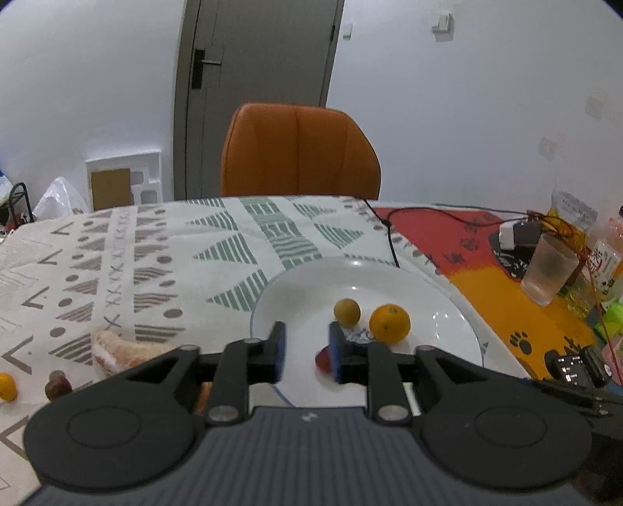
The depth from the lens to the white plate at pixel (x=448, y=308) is 10.7 inches.
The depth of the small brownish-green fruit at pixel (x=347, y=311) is 10.4 inches.
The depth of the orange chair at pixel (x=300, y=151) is 30.2 inches.
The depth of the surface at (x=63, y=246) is 11.9 inches.
